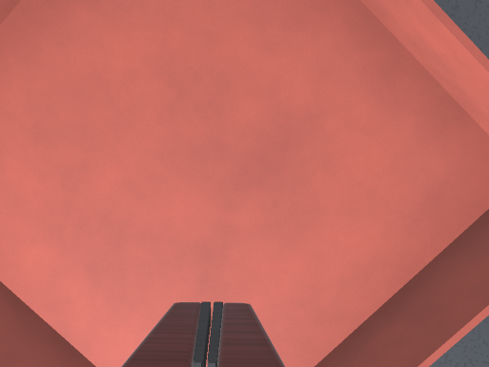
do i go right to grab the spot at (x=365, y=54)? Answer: Yes.
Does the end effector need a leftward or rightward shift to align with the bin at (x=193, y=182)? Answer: Left, no doubt.
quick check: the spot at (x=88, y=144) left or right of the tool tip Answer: Left for the spot at (x=88, y=144).
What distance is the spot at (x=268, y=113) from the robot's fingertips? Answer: Estimated at 8.6in.
